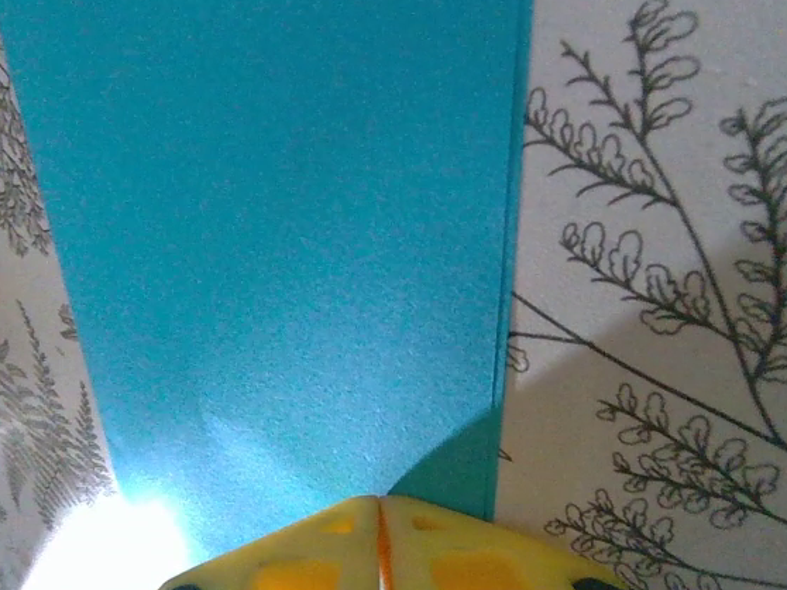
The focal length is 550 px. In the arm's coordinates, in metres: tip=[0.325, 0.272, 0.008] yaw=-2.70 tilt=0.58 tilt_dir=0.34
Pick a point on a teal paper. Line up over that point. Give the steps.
Teal paper: pixel (278, 174)
Where the gripper would land: (387, 521)
Error right in the image ≈ -0.016 m
Error up in the image ≈ 0.057 m
Image right, in the arm's axes = (cos(yaw), sin(yaw)) = (cos(-2.70), sin(-2.70)) = (-0.904, -0.427)
Image up, in the arm's axes = (-sin(yaw), cos(yaw)) = (0.427, -0.904)
Move = error right × image right + error up × image up = -0.016 × (-0.904, -0.427) + 0.057 × (0.427, -0.904) = (0.039, -0.045) m
Target = tip + move = (0.325, 0.272) + (0.039, -0.045) = (0.364, 0.227) m
Distance to move = √(0.039² + (-0.045)²) = 0.060 m
Lined up already (within 0.02 m)? 0.060 ≥ 0.02, so no
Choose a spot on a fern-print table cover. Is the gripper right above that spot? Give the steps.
Fern-print table cover: pixel (666, 442)
Where the gripper would land: (387, 521)
Error right in the image ≈ 0.038 m
Error up in the image ≈ 0.031 m
Image right, in the arm's axes = (cos(yaw), sin(yaw)) = (cos(-2.70), sin(-2.70)) = (-0.904, -0.427)
Image up, in the arm's axes = (-sin(yaw), cos(yaw)) = (0.427, -0.904)
Move = error right × image right + error up × image up = 0.038 × (-0.904, -0.427) + 0.031 × (0.427, -0.904) = (-0.021, -0.044) m
Target = tip + move = (0.325, 0.272) + (-0.021, -0.044) = (0.304, 0.228) m
Distance to move = √((-0.021)² + (-0.044)²) = 0.049 m
Lined up (within 0.02 m)? 0.049 ≥ 0.02, so no
